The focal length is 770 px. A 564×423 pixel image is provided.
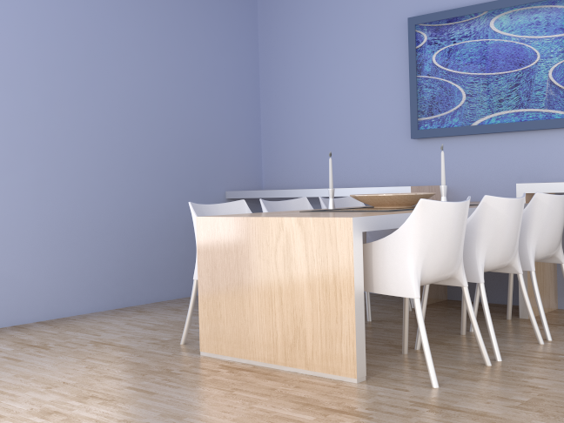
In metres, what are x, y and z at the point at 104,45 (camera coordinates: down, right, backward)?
(-1.21, -1.29, -5.61)

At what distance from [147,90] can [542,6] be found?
9.53ft

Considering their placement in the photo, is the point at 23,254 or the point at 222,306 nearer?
the point at 222,306

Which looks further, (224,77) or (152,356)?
(224,77)

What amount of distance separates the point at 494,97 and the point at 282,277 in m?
2.48

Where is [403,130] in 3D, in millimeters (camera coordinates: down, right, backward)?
(-614, 926, -5873)

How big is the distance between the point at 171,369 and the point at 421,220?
4.57ft

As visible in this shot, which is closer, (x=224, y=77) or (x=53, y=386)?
(x=53, y=386)

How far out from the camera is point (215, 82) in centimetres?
644

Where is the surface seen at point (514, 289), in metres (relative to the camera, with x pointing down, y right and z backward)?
(0.54, 1.61, -5.33)

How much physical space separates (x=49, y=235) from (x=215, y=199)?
5.17 feet

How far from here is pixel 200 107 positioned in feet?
20.7

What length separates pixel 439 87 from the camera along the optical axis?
5.57 meters

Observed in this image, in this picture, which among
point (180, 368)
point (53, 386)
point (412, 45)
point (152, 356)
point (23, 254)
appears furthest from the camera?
point (412, 45)

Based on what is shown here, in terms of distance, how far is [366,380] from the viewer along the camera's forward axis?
3390 mm

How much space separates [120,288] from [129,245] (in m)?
0.32

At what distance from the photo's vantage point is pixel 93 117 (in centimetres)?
554

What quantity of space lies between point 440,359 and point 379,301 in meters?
1.92

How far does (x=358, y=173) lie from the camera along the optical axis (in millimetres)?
6170

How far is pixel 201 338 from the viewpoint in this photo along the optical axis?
400 centimetres

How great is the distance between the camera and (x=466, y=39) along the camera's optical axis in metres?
5.41

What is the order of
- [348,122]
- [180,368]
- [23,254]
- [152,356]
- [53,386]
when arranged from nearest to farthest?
[53,386] → [180,368] → [152,356] → [23,254] → [348,122]

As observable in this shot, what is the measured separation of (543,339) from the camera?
4.15 m
